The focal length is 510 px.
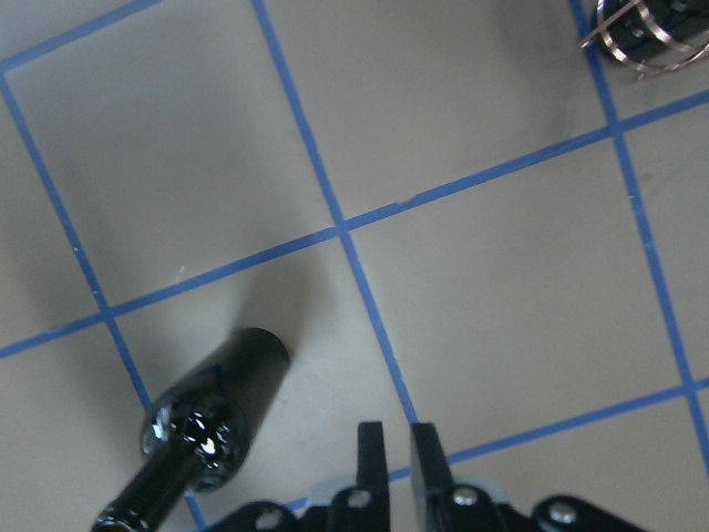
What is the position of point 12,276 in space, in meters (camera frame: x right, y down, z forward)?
(-0.333, 0.014, 0.487)

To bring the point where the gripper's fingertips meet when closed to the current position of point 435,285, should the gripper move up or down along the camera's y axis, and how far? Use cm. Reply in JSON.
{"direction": "up", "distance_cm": 3.9}

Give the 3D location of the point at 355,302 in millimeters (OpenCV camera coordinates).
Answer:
(-6, 36, 466)

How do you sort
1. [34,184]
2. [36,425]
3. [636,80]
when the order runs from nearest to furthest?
1. [636,80]
2. [34,184]
3. [36,425]

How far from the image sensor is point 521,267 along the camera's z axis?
0.449m

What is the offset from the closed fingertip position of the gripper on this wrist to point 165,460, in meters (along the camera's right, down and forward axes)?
(-0.121, 0.052, 0.128)

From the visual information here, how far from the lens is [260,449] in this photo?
49.8cm

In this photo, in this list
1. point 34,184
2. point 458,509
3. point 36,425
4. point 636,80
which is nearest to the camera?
point 458,509

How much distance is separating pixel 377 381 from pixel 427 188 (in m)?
0.183

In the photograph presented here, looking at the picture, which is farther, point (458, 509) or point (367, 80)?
point (367, 80)

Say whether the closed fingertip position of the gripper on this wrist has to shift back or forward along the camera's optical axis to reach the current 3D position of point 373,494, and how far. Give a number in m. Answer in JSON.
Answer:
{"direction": "back", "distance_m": 0.045}

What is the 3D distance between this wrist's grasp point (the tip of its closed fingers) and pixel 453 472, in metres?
0.365

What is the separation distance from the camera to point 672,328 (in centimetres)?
44.8

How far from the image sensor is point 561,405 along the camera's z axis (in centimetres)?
46.8

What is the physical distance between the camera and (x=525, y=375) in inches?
18.33

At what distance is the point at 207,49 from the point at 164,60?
40 millimetres

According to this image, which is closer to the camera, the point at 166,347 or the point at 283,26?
the point at 283,26

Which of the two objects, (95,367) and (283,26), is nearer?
(283,26)

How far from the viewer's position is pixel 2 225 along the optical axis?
47.9 centimetres

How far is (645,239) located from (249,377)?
34.6cm

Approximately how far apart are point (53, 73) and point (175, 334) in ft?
0.840

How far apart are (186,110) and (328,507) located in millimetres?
410

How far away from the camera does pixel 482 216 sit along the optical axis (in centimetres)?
44.4

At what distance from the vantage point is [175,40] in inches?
17.24

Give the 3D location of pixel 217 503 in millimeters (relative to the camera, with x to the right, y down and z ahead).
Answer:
(-144, 242, 512)

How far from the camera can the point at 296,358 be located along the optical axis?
480mm

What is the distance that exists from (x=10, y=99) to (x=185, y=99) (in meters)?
0.163
